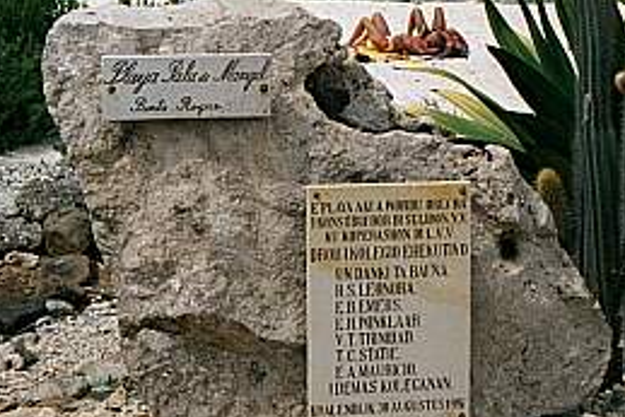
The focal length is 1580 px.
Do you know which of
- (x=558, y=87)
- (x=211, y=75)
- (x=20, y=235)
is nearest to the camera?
(x=211, y=75)

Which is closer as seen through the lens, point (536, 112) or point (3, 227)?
point (536, 112)

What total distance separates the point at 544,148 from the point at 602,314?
3.64 ft

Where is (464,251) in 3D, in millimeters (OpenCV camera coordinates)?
(468, 134, 4850)

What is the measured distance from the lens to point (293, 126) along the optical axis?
190 inches

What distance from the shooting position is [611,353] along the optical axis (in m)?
5.22

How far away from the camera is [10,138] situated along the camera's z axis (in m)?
10.3

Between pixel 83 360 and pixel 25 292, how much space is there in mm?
1005

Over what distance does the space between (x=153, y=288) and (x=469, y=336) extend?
0.98m

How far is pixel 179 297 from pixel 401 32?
35.6 feet

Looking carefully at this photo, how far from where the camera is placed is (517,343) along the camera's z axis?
499cm

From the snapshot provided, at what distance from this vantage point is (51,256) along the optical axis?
301 inches

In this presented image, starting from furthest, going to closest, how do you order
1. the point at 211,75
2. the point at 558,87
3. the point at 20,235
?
the point at 20,235 → the point at 558,87 → the point at 211,75

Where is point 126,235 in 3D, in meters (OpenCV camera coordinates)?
(-0.57, 0.08, 4.88)

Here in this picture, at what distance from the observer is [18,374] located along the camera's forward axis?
614 centimetres

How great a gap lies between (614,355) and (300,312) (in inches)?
46.9

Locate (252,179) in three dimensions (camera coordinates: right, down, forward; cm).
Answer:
(-18, -9, 484)

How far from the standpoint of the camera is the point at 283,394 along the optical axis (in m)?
4.95

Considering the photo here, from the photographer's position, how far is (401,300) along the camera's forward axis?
4881 mm

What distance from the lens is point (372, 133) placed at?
4910 millimetres

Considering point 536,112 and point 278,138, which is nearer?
point 278,138

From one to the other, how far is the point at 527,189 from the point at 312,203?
71 cm

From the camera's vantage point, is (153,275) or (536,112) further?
(536,112)
